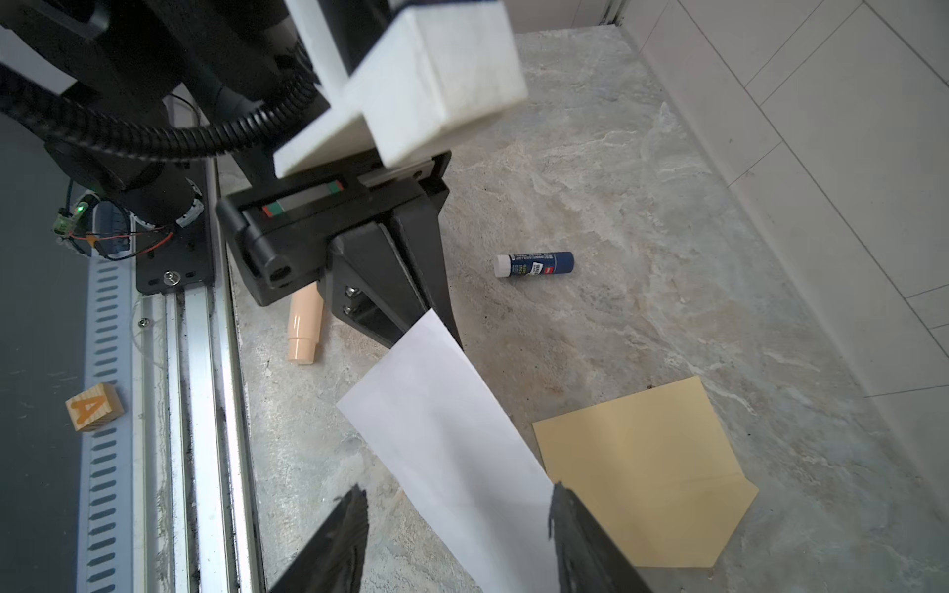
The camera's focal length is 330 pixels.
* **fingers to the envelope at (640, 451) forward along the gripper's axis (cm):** 20.3
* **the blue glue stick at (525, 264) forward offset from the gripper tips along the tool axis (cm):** 32.6
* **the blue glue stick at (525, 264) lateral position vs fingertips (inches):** 3.4 to the right
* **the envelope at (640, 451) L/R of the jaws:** right
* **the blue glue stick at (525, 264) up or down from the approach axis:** down
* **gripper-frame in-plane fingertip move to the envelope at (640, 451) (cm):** 20.6 to the right, 20.0 down
